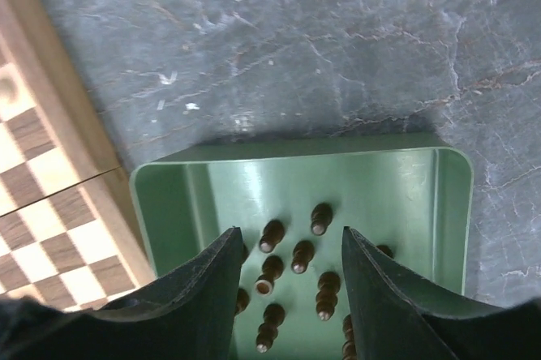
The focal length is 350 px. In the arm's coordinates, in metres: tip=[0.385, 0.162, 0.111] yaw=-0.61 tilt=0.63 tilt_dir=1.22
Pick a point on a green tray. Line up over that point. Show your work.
Green tray: at (392, 180)
Where the gripper would land: (318, 183)
Gap right in the picture ≈ 0.049 m
Gap up in the picture ≈ 0.004 m
Picture right, in the arm's axes = (cos(yaw), sin(yaw)) = (cos(-0.61), sin(-0.61)) = (0.820, -0.573)
Picture up, in the arm's axes = (-sin(yaw), cos(yaw)) = (0.573, 0.820)
Move = gap right × picture right + gap up × picture up = 0.049 × (0.820, -0.573) + 0.004 × (0.573, 0.820) = (0.042, -0.025) m
Target = tip + move = (0.385, 0.162) + (0.042, -0.025) = (0.427, 0.137) m
Length of the move = √(0.042² + (-0.025)²) = 0.049 m
Lined up before moving (within 0.02 m)? 0.049 ≥ 0.02, so no
